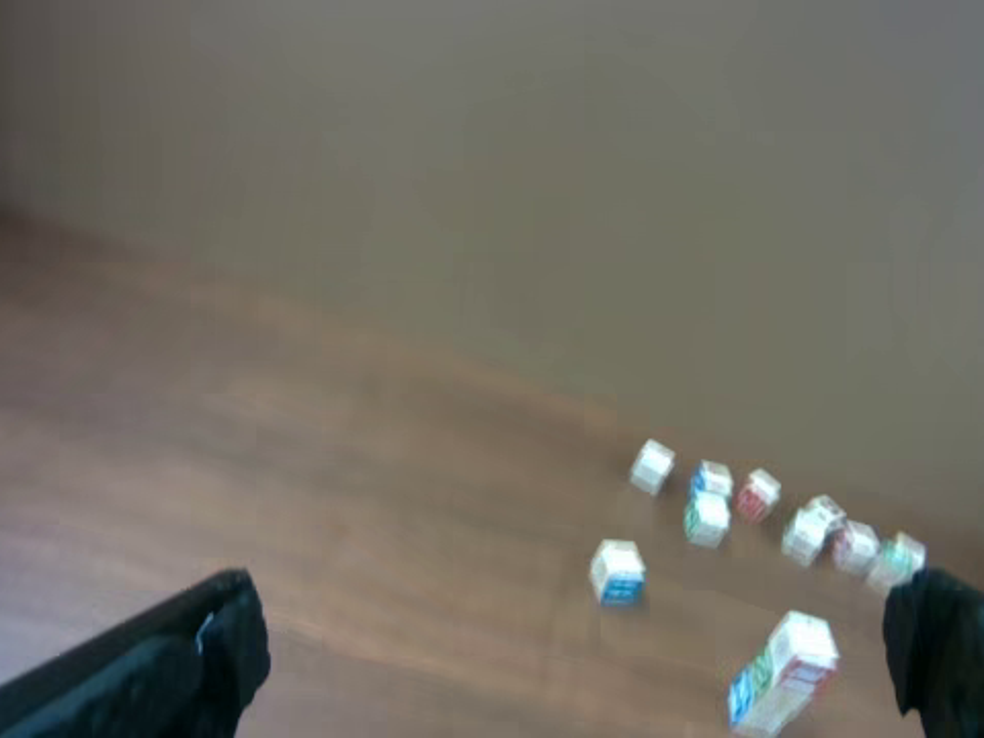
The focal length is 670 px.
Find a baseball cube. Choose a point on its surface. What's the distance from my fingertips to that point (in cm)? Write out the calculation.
Where the fingertips would meet: at (579, 605), depth ≈ 9.5 cm
Baseball cube: at (618, 564), depth ≈ 52.2 cm
Forward = object depth - fingertip depth = 52.2 - 9.5 = 42.7 cm
Right of the fingertips ≈ 2.6 cm
Down from the fingertips ≈ 11.9 cm
Total distance = √(forward² + right² + down²) = √(42.7² + 2.6² + 11.9²) = 44.4 cm
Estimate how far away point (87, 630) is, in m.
0.369
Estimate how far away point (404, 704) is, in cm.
39.9
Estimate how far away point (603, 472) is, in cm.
67.8
